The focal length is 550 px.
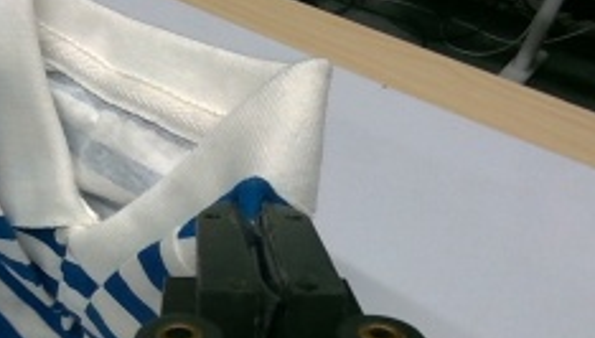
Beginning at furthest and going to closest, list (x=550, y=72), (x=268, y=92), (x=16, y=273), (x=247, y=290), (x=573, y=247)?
1. (x=550, y=72)
2. (x=573, y=247)
3. (x=16, y=273)
4. (x=268, y=92)
5. (x=247, y=290)

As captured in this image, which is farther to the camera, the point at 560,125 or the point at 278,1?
the point at 278,1

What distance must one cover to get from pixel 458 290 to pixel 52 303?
0.546ft

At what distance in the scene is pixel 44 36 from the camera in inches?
6.45

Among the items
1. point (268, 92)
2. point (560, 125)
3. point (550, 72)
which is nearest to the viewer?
point (268, 92)

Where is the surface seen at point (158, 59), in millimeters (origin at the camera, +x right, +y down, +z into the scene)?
(-40, -32, 159)

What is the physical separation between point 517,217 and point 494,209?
1.1 cm

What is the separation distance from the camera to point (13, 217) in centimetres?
16.2

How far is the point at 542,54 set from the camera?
1.71 m

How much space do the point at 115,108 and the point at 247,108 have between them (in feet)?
0.23

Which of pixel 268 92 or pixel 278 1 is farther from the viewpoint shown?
pixel 278 1

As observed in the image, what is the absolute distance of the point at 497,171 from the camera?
309 mm

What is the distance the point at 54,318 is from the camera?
0.653 feet

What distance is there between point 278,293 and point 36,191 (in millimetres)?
116

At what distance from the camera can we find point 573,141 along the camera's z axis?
381 millimetres

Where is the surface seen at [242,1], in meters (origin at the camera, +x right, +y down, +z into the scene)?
(-0.047, -0.138, 0.468)

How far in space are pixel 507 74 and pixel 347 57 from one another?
131.2 cm

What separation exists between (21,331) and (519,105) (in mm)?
343

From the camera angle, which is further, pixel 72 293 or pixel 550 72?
pixel 550 72

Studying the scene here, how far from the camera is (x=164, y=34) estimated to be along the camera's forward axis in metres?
0.16

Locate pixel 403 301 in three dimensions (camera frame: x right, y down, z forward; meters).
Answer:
(0.042, 0.054, 0.232)

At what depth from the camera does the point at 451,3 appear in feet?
5.94

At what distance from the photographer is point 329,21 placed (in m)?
0.46
